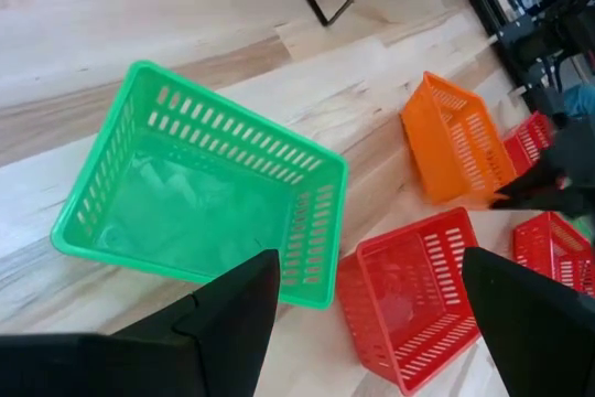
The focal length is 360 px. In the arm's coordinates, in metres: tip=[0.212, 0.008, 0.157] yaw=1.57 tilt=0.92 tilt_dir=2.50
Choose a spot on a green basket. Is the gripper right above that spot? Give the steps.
Green basket: at (206, 188)
Where the gripper would land: (195, 300)
Error right in the image: about -0.002 m
Error up in the image: about 0.080 m
Image right, in the arm's axes = (cos(yaw), sin(yaw)) = (cos(1.57), sin(1.57)) = (0.001, 1.000)
Image up, in the arm's axes = (-sin(yaw), cos(yaw)) = (-1.000, 0.001)
Move = error right * image right + error up * image up = -0.002 * (0.001, 1.000) + 0.080 * (-1.000, 0.001) = (-0.080, -0.002) m
Goal = tip + move = (0.212, 0.008) + (-0.080, -0.002) = (0.132, 0.006) m
Length of the move = sqrt((-0.080)^2 + (-0.002)^2) = 0.080 m
Lined up (within 0.02 m)? 0.080 >= 0.02, so no
